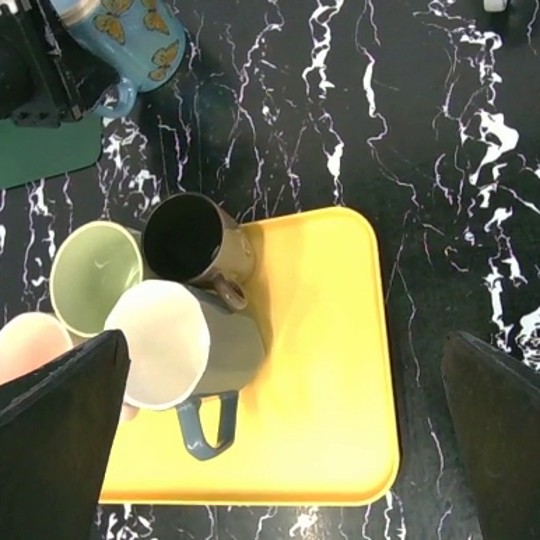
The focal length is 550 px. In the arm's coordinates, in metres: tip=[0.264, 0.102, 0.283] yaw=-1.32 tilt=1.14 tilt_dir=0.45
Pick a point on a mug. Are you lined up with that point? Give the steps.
Mug: at (116, 10)
Where the gripper would land if it went straight down: (435, 378)
Gap right in the image ≈ -0.216 m
Gap up in the image ≈ 0.296 m
Image right, in the arm's axes = (cos(yaw), sin(yaw)) = (cos(-1.32), sin(-1.32)) = (0.248, -0.969)
Image up, in the arm's axes = (-sin(yaw), cos(yaw)) = (0.969, 0.248)
Move = gap right × image right + gap up × image up = -0.216 × (0.248, -0.969) + 0.296 × (0.969, 0.248) = (0.233, 0.283) m
Goal = tip + move = (0.264, 0.102) + (0.233, 0.283) = (0.497, 0.385) m
Distance to move = √(0.233² + 0.283²) = 0.367 m
Lined up (within 0.02 m)? 0.367 ≥ 0.02, so no
